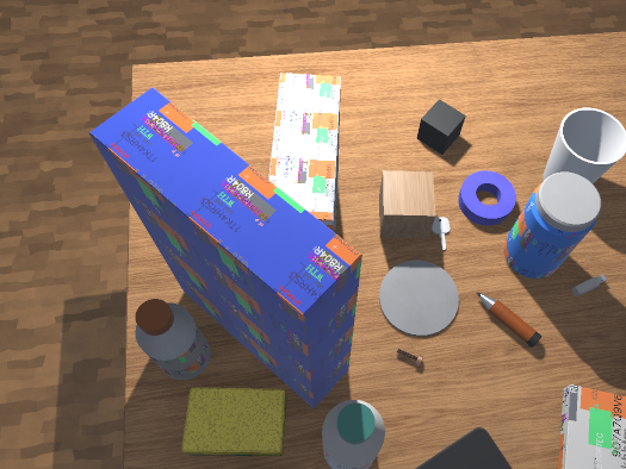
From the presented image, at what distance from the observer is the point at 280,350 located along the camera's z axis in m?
0.506

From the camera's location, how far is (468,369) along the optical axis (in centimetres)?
63.8

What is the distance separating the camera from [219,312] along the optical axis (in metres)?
0.601

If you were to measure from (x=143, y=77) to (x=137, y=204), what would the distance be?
0.399 metres

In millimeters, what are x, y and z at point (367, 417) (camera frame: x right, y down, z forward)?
(44, 145, 466)

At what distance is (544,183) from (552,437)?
0.268 metres

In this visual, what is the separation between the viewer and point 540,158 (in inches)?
29.94

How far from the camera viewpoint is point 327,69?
32.83 inches

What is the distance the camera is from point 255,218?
391 millimetres

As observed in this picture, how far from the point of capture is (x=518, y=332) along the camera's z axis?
25.26 inches

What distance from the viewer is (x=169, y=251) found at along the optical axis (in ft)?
1.798

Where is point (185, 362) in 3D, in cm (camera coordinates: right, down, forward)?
(-12.3, 12.5, 59.6)
